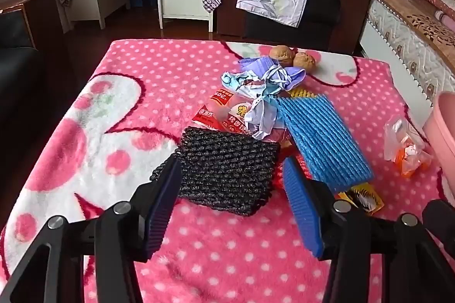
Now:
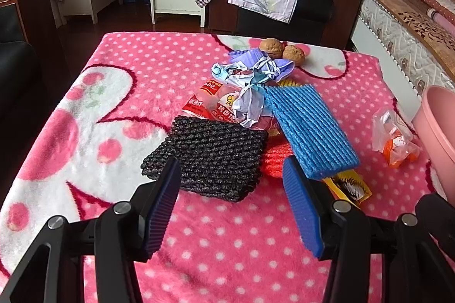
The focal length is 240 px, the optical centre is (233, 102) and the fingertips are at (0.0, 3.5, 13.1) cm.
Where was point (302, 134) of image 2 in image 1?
[316, 148]
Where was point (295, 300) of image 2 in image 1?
out of view
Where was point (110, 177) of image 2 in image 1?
[118, 189]
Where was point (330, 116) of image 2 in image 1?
[343, 128]
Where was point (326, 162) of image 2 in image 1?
[339, 176]
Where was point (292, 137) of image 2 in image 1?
[305, 151]
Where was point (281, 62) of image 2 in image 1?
[292, 70]
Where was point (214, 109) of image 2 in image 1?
[225, 119]
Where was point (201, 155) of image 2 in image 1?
[212, 168]
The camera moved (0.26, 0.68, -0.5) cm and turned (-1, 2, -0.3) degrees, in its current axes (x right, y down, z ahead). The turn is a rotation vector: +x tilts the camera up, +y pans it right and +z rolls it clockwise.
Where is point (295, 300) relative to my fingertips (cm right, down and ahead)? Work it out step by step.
In image 1: out of view, so can't triangulate
Estimated depth ≈ 13.4 cm
Right of the camera ≈ 4.9 cm
Down from the camera ≈ 15.5 cm
Offset = (right, down, depth) − fingertips = (4.9, 15.5, 13.4) − (0.0, 3.5, 13.1) = (4.9, 12.0, 0.3) cm
Between the fingers? no
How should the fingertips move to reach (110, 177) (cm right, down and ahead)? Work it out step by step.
In image 1: (118, 189)
Lens distortion: too large to triangulate
Estimated depth ≈ 20.6 cm
Right of the camera ≈ -12.2 cm
Down from the camera ≈ 7.4 cm
Offset = (right, down, depth) − fingertips = (-12.2, 7.4, 20.6) − (0.0, 3.5, 13.1) = (-12.2, 3.9, 7.5) cm
Between the fingers? no
